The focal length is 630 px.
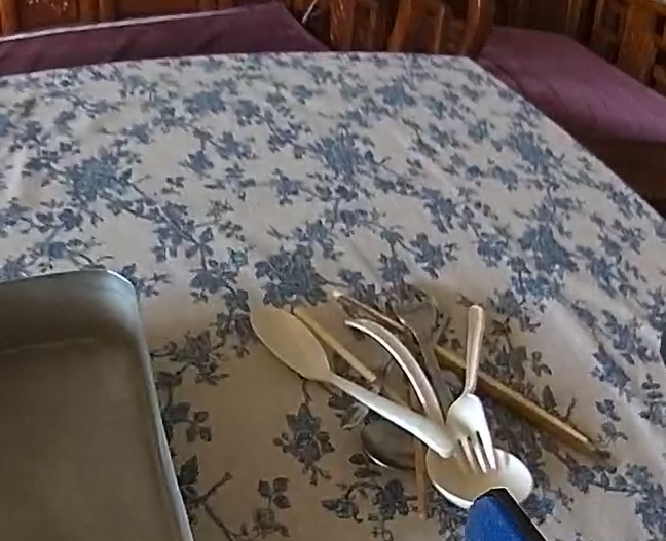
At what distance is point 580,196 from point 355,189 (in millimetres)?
243

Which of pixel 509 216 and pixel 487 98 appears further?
pixel 487 98

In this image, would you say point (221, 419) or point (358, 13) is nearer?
point (221, 419)

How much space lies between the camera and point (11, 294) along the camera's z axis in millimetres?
326

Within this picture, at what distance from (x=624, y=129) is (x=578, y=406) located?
3.010 feet

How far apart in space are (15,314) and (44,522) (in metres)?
0.128

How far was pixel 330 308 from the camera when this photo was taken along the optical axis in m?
0.420

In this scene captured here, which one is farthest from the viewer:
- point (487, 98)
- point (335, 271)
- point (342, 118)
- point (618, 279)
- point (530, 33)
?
point (530, 33)

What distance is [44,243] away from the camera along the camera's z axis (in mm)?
436

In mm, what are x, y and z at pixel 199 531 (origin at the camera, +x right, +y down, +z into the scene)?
(-61, 125, 281)

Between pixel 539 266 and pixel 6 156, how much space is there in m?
0.483

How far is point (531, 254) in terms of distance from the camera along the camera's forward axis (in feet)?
1.679

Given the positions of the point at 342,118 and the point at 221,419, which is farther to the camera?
the point at 342,118

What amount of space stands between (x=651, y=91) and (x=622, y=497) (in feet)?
4.020

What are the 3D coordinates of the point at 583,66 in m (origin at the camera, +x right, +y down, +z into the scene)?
(0.580, -0.462, 1.306)

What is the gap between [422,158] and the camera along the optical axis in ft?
2.024

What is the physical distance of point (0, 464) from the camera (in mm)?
286

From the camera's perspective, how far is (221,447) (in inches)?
12.70

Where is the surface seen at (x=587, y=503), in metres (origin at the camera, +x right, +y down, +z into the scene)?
(0.151, 0.127, 0.325)

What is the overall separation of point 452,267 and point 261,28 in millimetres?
899

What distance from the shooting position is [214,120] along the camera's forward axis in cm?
62.3

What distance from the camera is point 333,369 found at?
14.89 inches

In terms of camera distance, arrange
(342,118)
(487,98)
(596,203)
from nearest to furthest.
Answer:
(596,203)
(342,118)
(487,98)
